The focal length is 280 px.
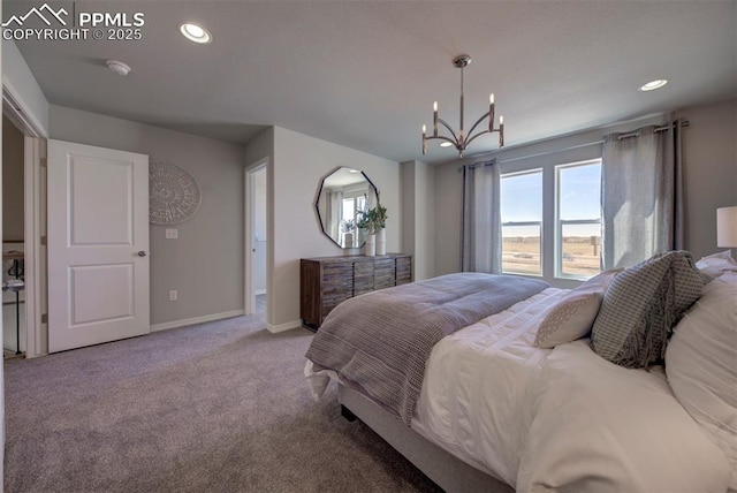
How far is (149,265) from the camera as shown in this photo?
3.19 m

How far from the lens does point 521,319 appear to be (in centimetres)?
150

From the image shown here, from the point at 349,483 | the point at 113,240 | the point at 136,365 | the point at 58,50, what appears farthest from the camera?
the point at 113,240

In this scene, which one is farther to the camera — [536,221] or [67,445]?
[536,221]

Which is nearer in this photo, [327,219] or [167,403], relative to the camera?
[167,403]

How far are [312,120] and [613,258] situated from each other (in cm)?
369

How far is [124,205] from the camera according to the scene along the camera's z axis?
3.00m

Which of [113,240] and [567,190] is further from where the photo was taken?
[567,190]

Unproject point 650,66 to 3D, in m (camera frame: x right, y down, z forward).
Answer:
(2.08, -1.33, 2.08)

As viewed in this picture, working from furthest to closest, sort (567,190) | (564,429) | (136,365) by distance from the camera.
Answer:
(567,190) → (136,365) → (564,429)

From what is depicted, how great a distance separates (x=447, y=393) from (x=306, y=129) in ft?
10.4

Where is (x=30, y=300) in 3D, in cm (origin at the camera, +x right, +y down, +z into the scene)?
(-305, 48, 254)

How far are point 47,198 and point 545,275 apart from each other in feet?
18.3

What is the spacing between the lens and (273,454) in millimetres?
1467

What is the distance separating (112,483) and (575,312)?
2.15 meters

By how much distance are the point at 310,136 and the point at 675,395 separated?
368cm

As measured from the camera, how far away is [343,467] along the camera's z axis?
4.57 ft

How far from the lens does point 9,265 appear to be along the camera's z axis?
3.57m

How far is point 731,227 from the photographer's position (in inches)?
81.1

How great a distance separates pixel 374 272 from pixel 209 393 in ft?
7.48

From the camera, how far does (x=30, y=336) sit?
2.54 m

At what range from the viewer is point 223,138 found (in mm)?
3680

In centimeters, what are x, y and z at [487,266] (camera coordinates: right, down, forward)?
(177, 30, 416)
